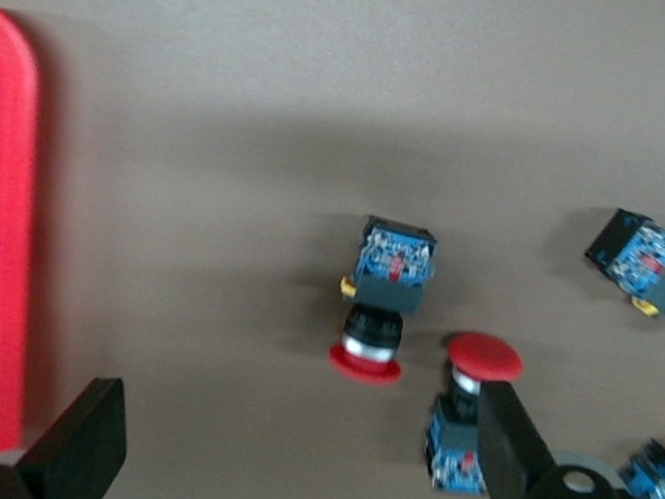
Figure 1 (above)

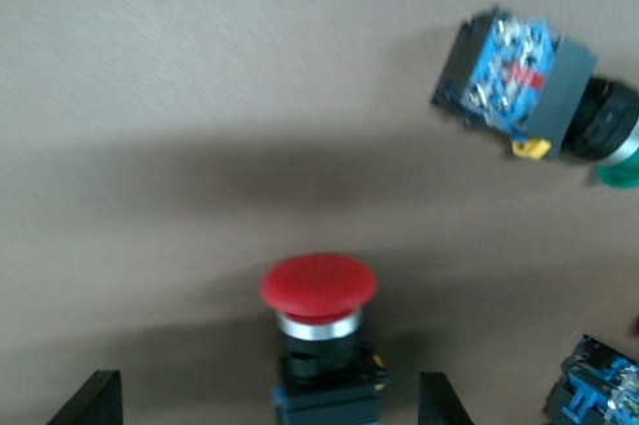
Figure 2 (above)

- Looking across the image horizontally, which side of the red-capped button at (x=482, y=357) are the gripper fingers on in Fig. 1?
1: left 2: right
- 1
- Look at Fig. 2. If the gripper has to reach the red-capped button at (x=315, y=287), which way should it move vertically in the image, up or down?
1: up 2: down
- 1
